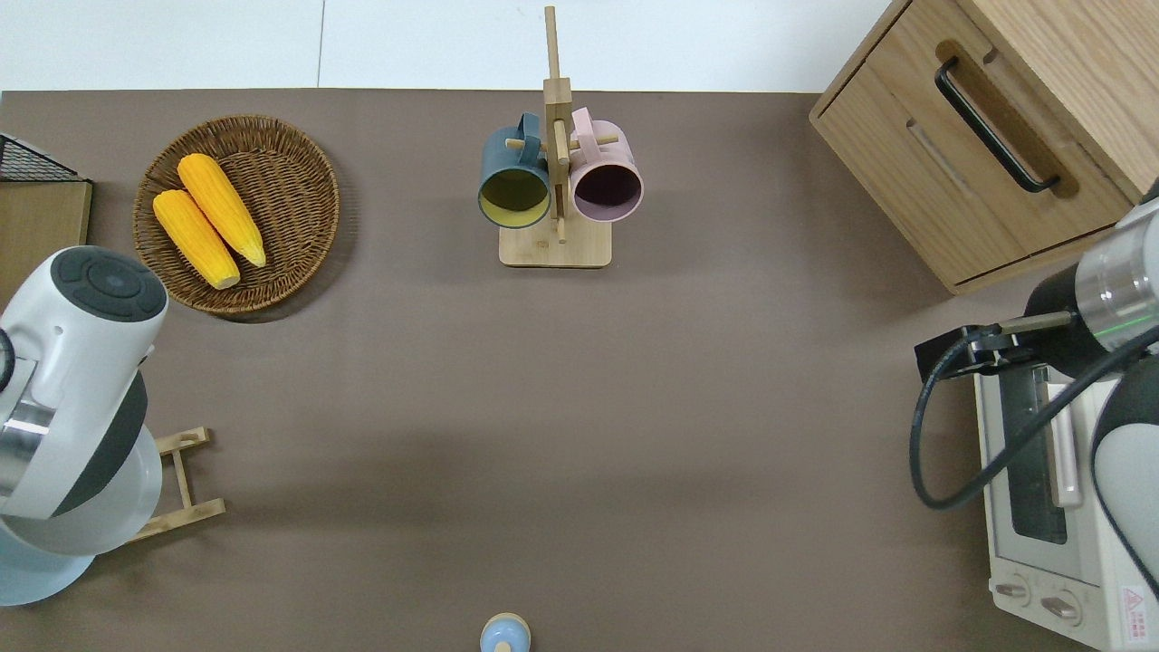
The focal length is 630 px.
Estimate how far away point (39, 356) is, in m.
0.419
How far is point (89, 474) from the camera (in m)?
0.405
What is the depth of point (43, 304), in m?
0.407
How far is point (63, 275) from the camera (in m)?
0.409
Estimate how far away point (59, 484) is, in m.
0.393
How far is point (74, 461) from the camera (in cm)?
39.6
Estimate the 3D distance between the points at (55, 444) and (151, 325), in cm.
9.3
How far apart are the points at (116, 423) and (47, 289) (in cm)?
9.6
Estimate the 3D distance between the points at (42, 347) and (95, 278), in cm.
5.5
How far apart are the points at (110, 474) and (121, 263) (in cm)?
14.7
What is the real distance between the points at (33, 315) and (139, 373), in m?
0.073
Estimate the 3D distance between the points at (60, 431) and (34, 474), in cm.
2.8
